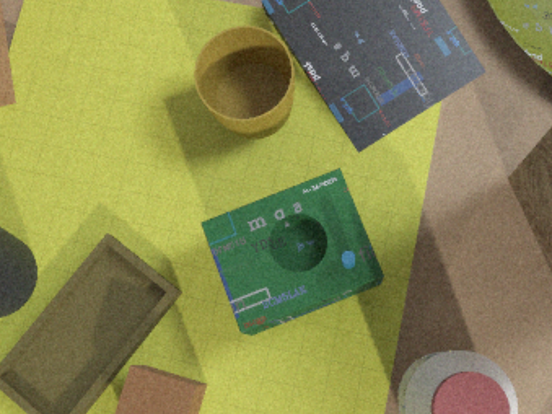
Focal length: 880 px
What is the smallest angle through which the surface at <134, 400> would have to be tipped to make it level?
~0 degrees
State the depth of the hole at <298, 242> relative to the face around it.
~0.6 inches
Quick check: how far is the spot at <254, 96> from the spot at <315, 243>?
~3.7 inches
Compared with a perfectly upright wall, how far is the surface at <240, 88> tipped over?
~90 degrees
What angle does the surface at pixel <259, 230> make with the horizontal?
~1 degree
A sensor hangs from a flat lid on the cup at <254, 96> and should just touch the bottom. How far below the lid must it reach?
~1.8 inches
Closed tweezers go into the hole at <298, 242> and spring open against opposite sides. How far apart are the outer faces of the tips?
~1.1 inches
